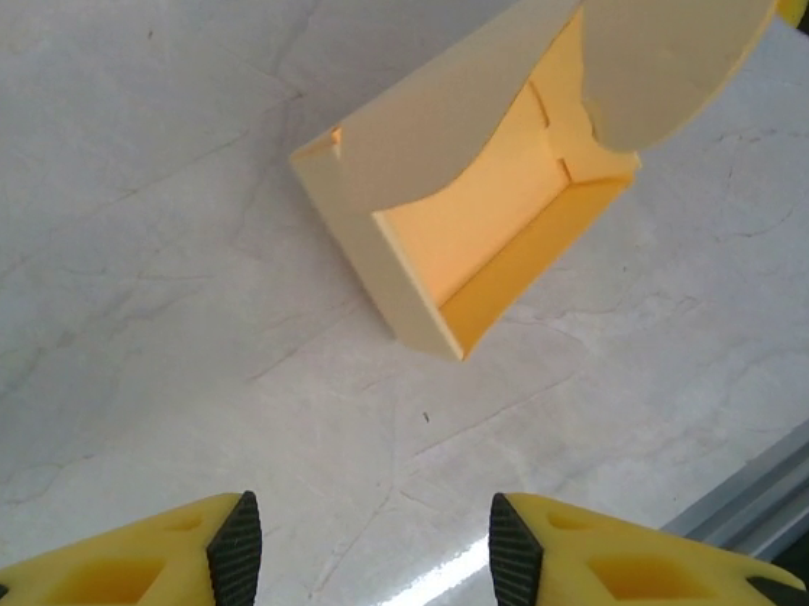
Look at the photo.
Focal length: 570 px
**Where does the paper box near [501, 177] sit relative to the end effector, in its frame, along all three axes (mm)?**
68 right, 4 up, 228 forward

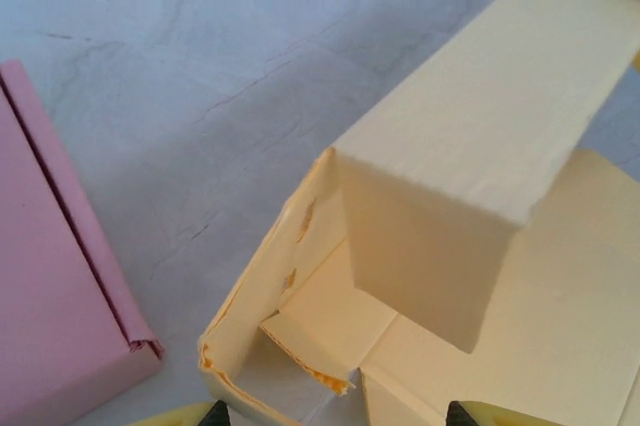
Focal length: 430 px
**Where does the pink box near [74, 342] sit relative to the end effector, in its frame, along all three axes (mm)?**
69 left, 5 up, 23 forward

